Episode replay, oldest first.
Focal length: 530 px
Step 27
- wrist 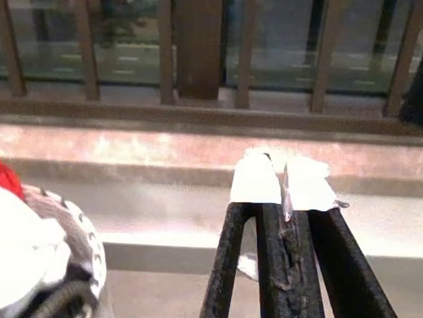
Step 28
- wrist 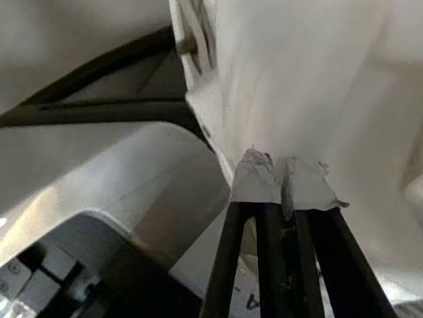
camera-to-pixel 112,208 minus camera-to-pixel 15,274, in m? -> -0.080
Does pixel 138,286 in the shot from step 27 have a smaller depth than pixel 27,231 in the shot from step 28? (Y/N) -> N
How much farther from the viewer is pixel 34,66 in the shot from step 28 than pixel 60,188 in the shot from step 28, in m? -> 0.273
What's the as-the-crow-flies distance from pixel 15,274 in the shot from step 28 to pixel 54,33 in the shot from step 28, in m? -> 0.295
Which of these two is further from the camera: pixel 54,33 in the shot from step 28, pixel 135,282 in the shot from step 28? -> pixel 54,33 in the shot from step 28
